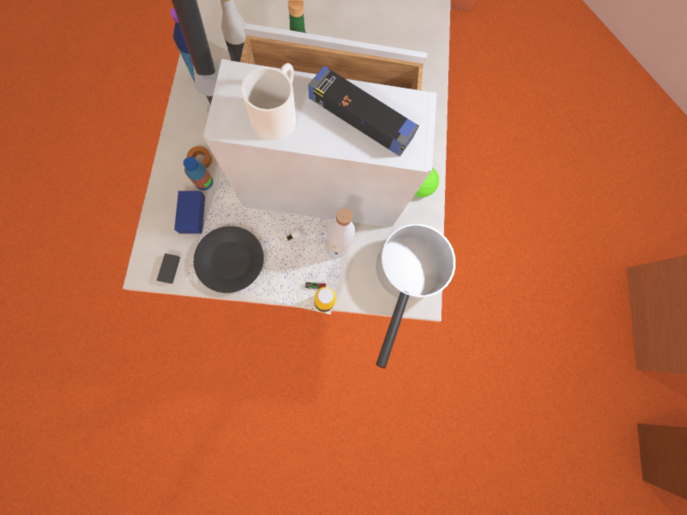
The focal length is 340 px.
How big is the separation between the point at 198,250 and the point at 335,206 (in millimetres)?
346

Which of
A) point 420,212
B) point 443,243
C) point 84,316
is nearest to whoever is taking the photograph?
point 443,243

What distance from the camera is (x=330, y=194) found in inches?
28.64

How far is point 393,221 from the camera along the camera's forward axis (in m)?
0.85

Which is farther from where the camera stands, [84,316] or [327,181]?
[84,316]

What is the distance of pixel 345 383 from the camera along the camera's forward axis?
1.48 m

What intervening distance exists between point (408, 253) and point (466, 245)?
901 millimetres

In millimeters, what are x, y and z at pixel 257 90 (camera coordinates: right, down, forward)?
(-139, -270, 553)

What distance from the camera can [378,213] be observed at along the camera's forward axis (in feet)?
2.63

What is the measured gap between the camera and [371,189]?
683 mm

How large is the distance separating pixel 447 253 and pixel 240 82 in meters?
0.56

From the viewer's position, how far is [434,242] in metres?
0.85

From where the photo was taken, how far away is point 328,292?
693 mm

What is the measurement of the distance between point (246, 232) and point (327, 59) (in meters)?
0.42

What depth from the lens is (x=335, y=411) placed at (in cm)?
145.0

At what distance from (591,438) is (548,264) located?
78.7 centimetres

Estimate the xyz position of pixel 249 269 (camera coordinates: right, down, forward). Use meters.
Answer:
(-0.228, 0.028, 0.830)

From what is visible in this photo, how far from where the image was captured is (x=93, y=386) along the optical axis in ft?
4.59

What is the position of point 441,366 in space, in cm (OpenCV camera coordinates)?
(43.9, 48.7, 152.5)

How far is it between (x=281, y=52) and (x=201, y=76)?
0.20m

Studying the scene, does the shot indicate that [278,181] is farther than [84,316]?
No

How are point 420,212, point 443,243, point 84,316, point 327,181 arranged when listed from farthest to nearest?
point 84,316 → point 420,212 → point 443,243 → point 327,181
